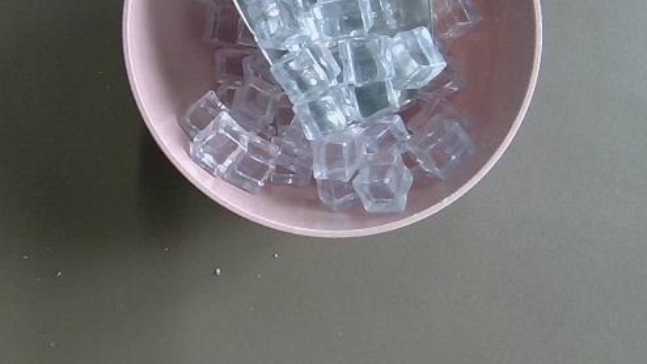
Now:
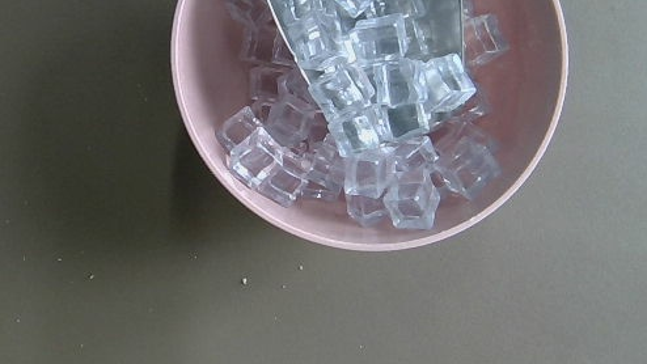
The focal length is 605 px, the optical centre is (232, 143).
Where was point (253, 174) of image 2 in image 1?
[219, 161]
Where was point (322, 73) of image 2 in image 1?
[286, 53]
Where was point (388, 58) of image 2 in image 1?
[353, 34]
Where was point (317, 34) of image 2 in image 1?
[277, 12]
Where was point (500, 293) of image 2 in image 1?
[482, 274]
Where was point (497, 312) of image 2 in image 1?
[479, 293]
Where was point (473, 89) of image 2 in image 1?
[443, 63]
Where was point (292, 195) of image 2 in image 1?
[261, 182]
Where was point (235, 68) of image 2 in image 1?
[198, 51]
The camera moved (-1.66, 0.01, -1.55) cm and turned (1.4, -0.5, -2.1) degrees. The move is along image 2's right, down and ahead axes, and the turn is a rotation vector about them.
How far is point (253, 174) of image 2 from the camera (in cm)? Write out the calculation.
In image 1: (219, 161)
Lens distortion: small
Without the rotation = (219, 161) rotated by (-1.4, 0.5, 2.1) degrees = (223, 175)
Shift in x = 223 - 253 = -30 px
Pixels from centre = 223 - 232 = -9 px
Depth = (focal length * move right - pixels from centre * move ahead) / shift = (605 * (-1.66) - (-9) * (-1.55)) / (-30) = (-1004.3 - 13.95) / (-30) = -1018.25 / (-30) = 33.9 cm
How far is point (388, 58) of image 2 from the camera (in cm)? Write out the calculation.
In image 1: (353, 34)
Lens distortion: small
Without the rotation = (353, 34) rotated by (-1.4, 0.5, 2.1) degrees = (362, 54)
Shift in x = 362 - 388 = -26 px
Pixels from centre = 362 - 232 = 130 px
Depth = (focal length * move right - pixels from centre * move ahead) / shift = (605 * (-1.66) - 130 * (-1.55)) / (-26) = (-1004.3 - (-201.5)) / (-26) = -802.8 / (-26) = 30.9 cm
